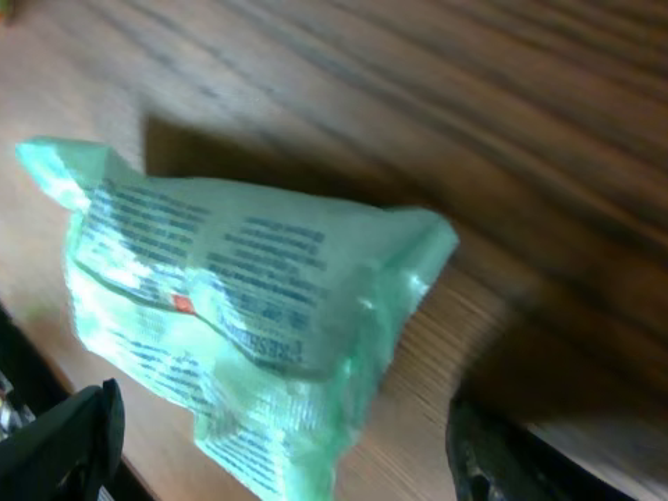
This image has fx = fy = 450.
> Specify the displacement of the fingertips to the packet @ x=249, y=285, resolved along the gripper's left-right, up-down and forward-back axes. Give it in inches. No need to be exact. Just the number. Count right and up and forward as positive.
[0, 1, 0]
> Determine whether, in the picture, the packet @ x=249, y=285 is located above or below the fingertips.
above
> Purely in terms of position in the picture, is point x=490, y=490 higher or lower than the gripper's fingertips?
lower
